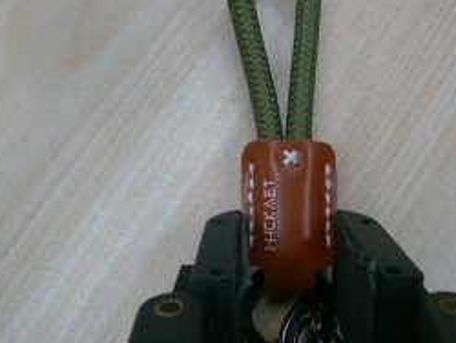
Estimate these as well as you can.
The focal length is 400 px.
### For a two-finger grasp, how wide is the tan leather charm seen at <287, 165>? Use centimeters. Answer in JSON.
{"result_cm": 1.9}

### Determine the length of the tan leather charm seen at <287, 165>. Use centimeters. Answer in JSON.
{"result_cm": 3.3}

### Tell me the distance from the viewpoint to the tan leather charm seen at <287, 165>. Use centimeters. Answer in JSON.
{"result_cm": 8.2}

